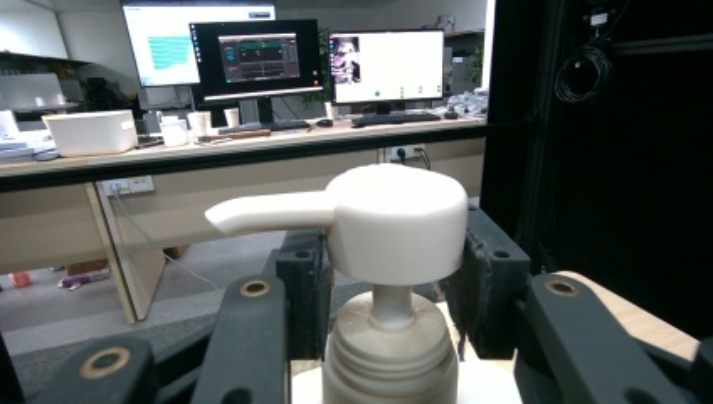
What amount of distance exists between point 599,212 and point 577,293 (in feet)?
4.797

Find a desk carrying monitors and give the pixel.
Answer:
[251, 135]

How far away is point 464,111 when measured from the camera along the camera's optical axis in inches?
74.18

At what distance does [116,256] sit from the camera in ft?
5.045

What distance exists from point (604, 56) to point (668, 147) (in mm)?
326

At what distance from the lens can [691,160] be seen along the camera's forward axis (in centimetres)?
99.9

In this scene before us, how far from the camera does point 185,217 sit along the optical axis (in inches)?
61.90

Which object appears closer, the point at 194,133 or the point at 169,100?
the point at 194,133

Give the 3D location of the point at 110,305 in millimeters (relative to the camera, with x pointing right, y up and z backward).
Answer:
(-1224, -519, -1808)

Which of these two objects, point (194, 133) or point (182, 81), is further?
point (182, 81)

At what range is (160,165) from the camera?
100.3 centimetres

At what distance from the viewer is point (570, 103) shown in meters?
1.206

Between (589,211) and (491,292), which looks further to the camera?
(589,211)

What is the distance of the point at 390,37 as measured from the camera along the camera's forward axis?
5.990 ft

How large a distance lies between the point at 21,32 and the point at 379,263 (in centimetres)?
635.0

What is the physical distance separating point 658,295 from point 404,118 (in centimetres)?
119.9

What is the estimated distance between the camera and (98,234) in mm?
1502

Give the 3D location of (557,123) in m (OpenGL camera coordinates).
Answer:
(0.733, 0.282, -1.305)
